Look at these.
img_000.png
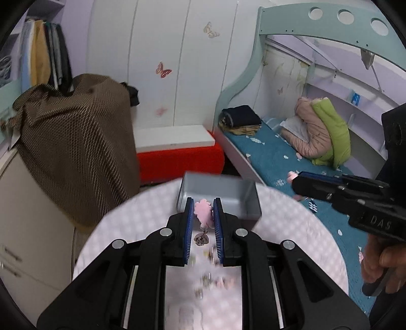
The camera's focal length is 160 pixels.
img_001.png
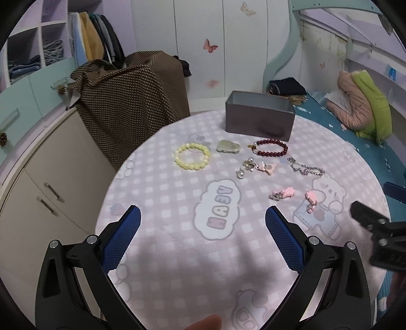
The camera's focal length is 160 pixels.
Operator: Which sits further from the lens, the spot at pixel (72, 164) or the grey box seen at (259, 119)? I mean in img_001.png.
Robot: The spot at pixel (72, 164).
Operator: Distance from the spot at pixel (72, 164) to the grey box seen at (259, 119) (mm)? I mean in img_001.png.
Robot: 771 millimetres.
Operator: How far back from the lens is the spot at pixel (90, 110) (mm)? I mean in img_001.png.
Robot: 605 millimetres.
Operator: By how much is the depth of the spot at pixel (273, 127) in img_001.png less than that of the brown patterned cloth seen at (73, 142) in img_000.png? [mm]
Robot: 117 millimetres.
